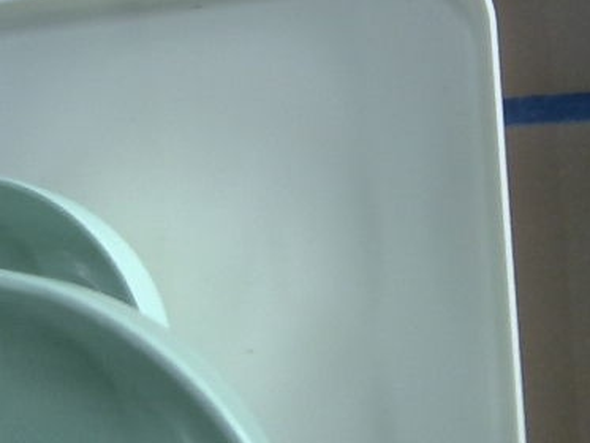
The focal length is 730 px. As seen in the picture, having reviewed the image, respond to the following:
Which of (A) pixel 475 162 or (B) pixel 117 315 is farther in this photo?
(A) pixel 475 162

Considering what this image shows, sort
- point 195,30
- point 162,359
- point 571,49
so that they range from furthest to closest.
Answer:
1. point 195,30
2. point 571,49
3. point 162,359

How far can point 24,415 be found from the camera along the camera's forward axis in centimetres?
19.8

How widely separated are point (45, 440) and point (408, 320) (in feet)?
0.419

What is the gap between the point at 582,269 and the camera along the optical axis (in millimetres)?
250

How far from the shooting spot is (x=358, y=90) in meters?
0.261

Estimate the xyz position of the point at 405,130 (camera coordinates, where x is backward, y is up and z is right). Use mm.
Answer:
(-258, 32, 39)

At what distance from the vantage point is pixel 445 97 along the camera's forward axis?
25.3cm

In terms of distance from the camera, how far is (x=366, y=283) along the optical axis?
10.42 inches

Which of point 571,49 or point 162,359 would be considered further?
point 571,49

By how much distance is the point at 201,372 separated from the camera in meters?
0.196

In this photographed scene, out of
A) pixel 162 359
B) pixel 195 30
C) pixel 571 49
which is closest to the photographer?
pixel 162 359

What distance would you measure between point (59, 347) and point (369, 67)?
0.466ft

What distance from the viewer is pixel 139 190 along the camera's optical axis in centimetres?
28.4

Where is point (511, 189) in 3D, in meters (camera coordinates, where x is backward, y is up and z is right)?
(-0.254, 0.011, 0.073)

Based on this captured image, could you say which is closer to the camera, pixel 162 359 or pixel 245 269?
pixel 162 359

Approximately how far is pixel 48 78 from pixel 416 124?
149 mm

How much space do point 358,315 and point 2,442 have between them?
126 mm

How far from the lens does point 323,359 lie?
0.270 m

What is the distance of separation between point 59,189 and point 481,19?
6.83 inches

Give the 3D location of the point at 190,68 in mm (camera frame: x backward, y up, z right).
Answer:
(-276, 59, -40)

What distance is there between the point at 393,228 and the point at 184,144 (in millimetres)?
85

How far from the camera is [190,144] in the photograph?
0.911ft
